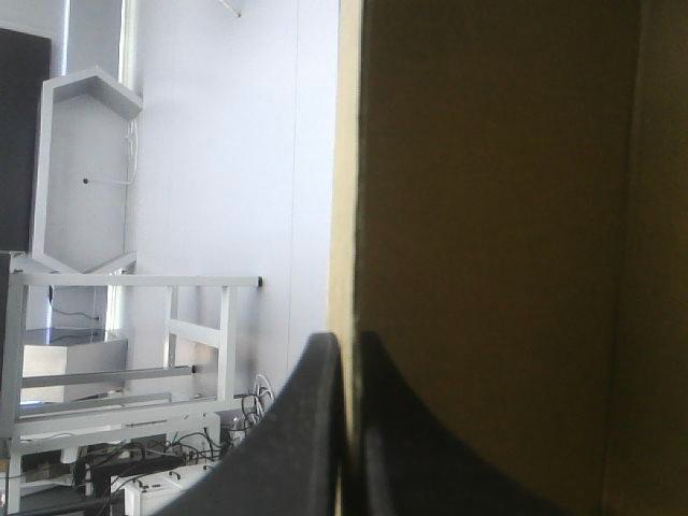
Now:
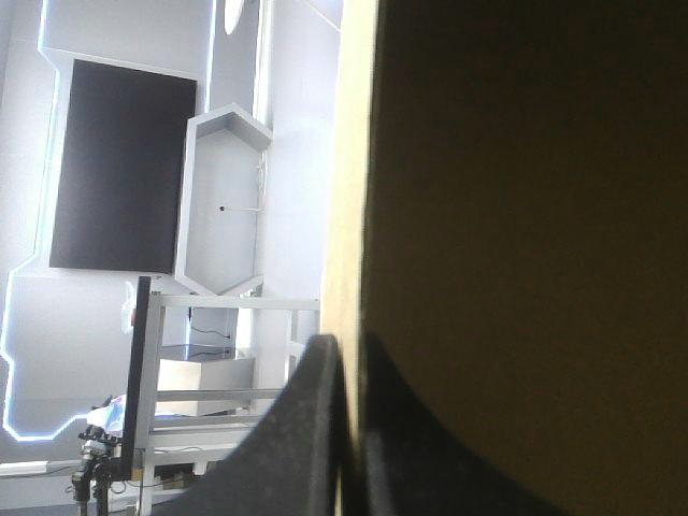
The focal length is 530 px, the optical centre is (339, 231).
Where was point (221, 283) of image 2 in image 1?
[87, 261]
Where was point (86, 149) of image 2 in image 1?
out of view
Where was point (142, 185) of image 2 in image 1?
out of view
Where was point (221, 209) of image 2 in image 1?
[85, 181]
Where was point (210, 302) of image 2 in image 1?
[75, 281]
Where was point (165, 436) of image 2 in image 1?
[31, 424]
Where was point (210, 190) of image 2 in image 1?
[70, 161]
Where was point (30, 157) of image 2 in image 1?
out of view
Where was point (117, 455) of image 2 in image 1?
out of view
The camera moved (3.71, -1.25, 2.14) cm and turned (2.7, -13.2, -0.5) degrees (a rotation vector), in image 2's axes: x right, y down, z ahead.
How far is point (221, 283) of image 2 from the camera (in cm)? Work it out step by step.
Match in image 1: (87, 261)
Lens distortion: small
With the camera's turn undone = (87, 261) rotated by (-2.7, 13.2, 0.5) degrees = (223, 281)
Parallax in x = 223 - 221 = 2 px, too small to triangulate
Estimated depth ≈ 497.9 cm
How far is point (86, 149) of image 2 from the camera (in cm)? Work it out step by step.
Match in image 1: out of view, so can't triangulate
Estimated depth ≈ 448.4 cm
